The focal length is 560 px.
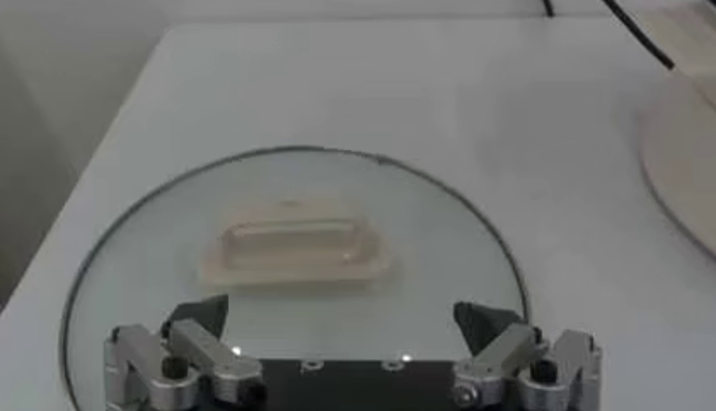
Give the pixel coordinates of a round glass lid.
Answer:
(294,294)

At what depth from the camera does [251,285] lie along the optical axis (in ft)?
1.13

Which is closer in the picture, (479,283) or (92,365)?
(92,365)

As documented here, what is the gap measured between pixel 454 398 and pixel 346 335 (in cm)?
18.6

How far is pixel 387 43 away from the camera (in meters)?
0.61

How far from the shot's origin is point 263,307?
0.34 meters

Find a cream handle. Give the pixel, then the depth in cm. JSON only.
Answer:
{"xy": [294, 243], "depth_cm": 32.6}

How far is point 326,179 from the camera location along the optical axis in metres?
0.43

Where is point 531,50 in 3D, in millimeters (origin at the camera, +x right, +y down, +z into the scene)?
(183, -165, 604)

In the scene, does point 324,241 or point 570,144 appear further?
point 570,144

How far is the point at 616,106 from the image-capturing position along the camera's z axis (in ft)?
1.71

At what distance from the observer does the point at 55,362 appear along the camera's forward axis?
0.31m

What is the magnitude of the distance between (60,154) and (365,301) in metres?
0.59

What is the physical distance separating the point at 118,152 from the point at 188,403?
36.2cm

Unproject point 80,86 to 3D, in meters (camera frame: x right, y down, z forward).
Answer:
(-0.355, -0.152, 0.683)

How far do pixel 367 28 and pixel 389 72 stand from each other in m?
0.11

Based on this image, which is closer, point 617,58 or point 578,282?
point 578,282

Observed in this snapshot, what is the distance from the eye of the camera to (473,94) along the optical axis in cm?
53.4

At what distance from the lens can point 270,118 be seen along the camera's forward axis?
19.50 inches
